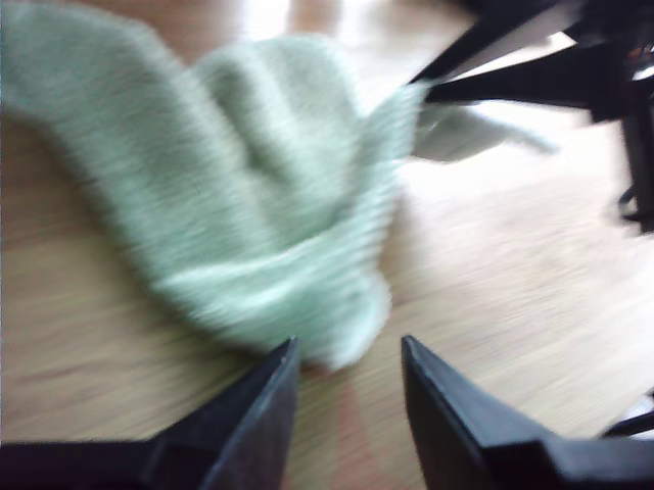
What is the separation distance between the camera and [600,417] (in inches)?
8.39

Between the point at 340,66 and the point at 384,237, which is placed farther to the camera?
the point at 340,66

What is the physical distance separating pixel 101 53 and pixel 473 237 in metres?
0.218

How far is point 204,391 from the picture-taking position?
0.164m

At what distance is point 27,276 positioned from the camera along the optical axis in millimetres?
172

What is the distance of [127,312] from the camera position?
0.173 meters

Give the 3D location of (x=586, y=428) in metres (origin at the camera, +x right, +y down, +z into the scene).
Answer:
(0.112, 0.079, 0.207)

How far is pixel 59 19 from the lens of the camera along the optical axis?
0.231m

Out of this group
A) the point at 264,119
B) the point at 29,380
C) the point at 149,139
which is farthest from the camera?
the point at 264,119

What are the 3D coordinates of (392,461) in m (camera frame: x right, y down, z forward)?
(0.022, 0.078, 0.171)

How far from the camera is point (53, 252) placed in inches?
7.14

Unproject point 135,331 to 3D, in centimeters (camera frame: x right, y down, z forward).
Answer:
(-7.3, 3.0, 17.0)

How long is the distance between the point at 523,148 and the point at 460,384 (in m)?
0.322

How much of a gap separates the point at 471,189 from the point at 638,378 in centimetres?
14.4

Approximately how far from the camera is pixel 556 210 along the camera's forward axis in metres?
0.323

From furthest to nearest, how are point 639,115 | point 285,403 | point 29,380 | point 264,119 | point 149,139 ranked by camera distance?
1. point 264,119
2. point 149,139
3. point 639,115
4. point 29,380
5. point 285,403

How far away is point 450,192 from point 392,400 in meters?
0.161

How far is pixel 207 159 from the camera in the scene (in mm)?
211

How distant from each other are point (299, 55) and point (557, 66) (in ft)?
0.525

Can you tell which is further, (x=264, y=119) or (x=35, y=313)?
(x=264, y=119)

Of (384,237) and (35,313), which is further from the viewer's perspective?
(384,237)

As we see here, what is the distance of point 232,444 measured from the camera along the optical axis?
7.9 cm
